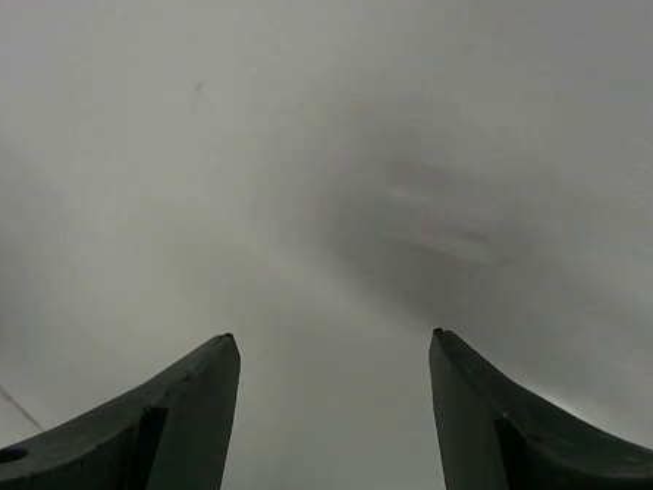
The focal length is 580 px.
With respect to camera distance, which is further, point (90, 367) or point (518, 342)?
point (90, 367)

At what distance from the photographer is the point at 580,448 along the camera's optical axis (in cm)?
7.4

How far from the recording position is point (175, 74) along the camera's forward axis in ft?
0.696

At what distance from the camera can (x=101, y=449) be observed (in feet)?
0.251

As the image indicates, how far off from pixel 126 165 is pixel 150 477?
167 mm

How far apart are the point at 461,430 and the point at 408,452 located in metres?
0.089

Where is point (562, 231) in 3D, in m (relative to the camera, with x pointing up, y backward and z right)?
(0.004, -0.156, 0.065)

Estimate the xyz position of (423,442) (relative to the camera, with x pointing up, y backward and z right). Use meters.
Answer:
(-0.065, -0.186, 0.032)

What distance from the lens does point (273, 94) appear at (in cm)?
19.4

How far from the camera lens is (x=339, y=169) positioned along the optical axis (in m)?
0.186

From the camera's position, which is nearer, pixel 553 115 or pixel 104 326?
pixel 553 115

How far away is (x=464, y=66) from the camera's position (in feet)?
0.534

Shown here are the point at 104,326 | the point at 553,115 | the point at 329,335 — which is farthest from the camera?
the point at 104,326

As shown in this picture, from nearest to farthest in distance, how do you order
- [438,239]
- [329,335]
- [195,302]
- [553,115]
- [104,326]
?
[553,115] < [438,239] < [329,335] < [195,302] < [104,326]

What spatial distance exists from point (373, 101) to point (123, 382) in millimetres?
161

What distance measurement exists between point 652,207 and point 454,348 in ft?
0.218

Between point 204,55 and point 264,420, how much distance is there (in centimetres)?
13.3

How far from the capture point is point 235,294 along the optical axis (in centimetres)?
21.4

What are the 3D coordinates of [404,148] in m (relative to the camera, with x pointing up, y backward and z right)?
(0.029, -0.175, 0.023)

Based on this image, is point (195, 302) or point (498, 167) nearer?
point (498, 167)

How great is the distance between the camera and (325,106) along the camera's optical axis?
0.185 meters

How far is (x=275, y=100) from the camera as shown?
194 mm

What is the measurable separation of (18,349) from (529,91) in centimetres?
25.8
